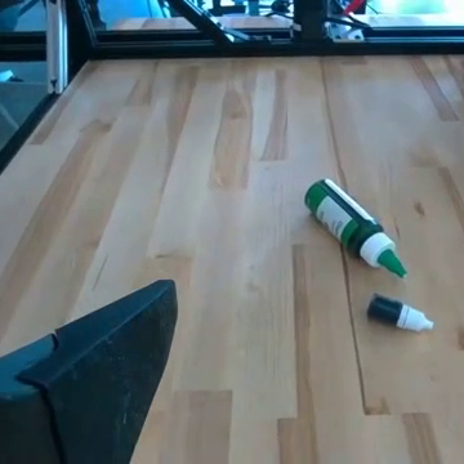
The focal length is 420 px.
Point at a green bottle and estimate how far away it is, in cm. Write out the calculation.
Position in the image: (338, 212)
Opposite edges: (343, 245), (371, 217)
Apparent span = sqrt((371 - 343)^2 + (245 - 217)^2) = 40 px
Real span ≈ 3.4 cm
Depth = focal length * real span / apparent span = 420 * 3.4 / 40 = 35.7 cm
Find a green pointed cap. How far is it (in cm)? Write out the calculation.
Position in the image: (389, 262)
Opposite edges: (382, 253), (404, 275)
Apparent span = sqrt((404 - 382)^2 + (275 - 253)^2) = 31 px
Real span ≈ 2.5 cm
Depth = focal length * real span / apparent span = 420 * 2.5 / 31 = 33.9 cm
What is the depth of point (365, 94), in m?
0.58
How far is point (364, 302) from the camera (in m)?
0.34
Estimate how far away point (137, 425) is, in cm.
8.5
